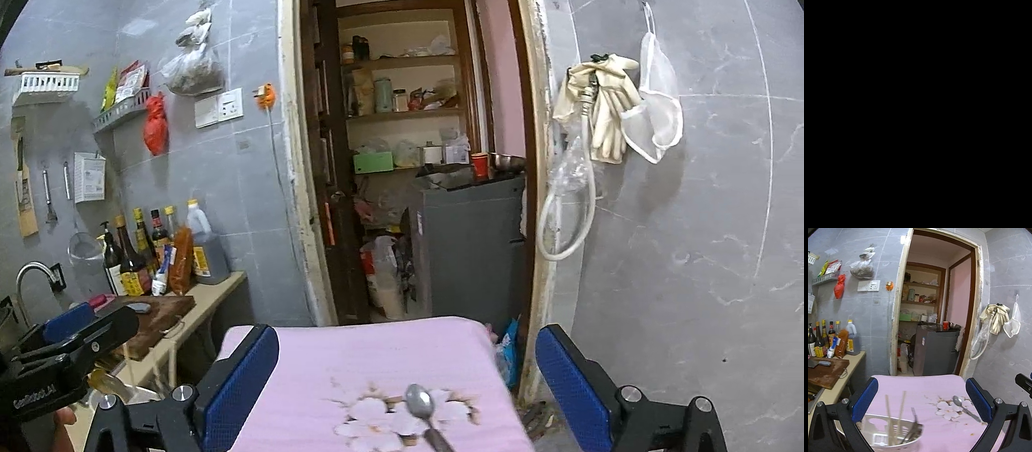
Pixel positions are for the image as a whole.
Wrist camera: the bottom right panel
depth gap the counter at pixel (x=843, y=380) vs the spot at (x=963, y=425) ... 6 inches
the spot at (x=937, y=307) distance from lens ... 81 inches
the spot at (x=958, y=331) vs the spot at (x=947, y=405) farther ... The spot at (x=958, y=331)
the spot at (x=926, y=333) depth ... 49 inches
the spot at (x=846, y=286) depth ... 23 inches
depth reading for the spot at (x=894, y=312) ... 29 inches
